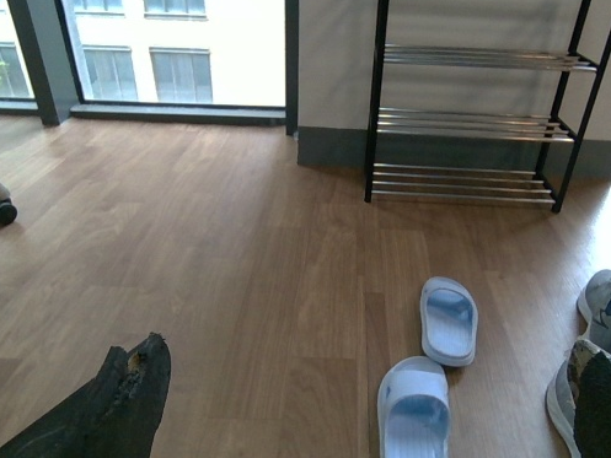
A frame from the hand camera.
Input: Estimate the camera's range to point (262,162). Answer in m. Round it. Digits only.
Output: 1.46
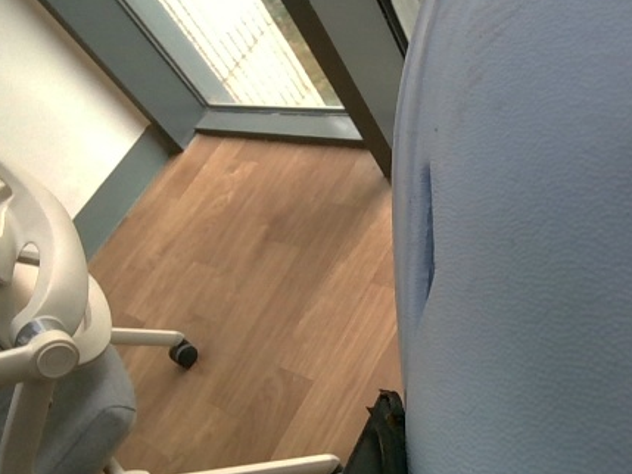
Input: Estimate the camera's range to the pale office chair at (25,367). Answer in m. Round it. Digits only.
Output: 0.49
